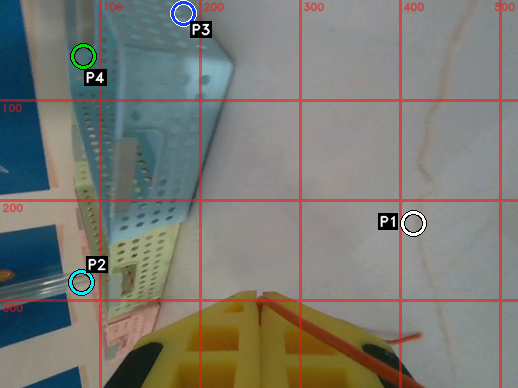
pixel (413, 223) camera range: 13.6 cm
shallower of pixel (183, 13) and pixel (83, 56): pixel (183, 13)
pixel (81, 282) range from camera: 92.5 cm
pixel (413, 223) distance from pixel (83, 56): 46.9 cm
